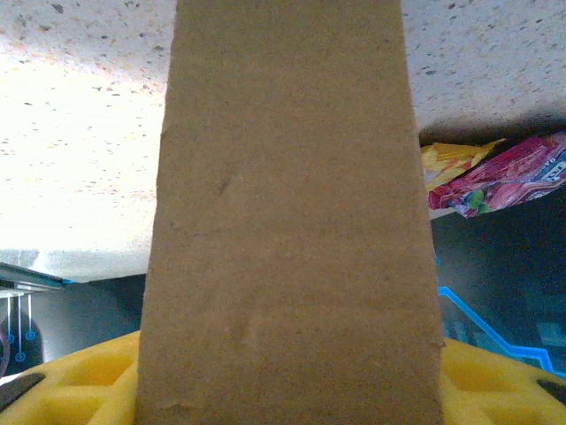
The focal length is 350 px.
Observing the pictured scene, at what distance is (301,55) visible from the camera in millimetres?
67

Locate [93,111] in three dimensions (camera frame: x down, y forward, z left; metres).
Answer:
(-0.042, 0.141, 0.078)

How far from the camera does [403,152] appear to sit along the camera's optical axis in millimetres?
63

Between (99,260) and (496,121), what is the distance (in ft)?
1.63

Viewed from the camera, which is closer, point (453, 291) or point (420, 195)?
point (420, 195)

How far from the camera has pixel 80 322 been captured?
0.75 m

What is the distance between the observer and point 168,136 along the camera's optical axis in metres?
0.06

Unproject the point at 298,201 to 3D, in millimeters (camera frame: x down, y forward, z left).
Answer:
(-2, 62, -3)

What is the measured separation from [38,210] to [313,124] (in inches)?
10.05

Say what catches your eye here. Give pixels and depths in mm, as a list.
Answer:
- paper box (287, 212): 61 mm

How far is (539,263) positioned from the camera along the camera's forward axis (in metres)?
0.52

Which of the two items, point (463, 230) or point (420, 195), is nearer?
point (420, 195)

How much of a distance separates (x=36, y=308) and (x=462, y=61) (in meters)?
0.89

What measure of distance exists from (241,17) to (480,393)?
0.08 m

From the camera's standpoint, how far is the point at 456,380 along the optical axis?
6.8 centimetres

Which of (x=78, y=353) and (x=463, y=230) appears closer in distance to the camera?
(x=78, y=353)

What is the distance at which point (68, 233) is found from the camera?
1.036ft

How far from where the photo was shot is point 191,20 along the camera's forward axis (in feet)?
0.23
